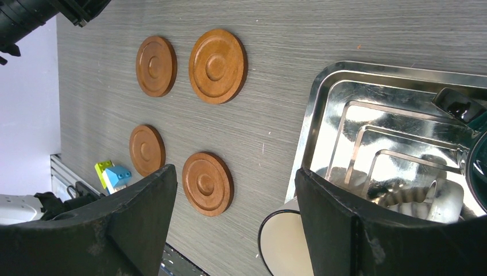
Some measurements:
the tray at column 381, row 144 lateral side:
right
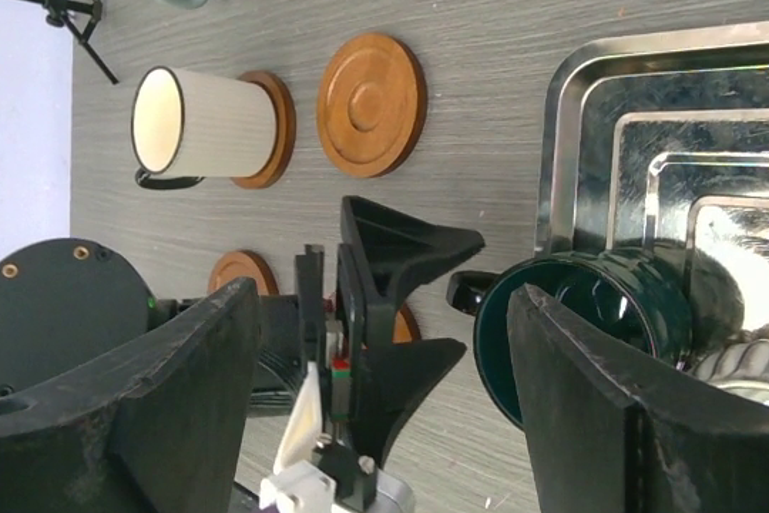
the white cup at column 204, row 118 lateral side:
left
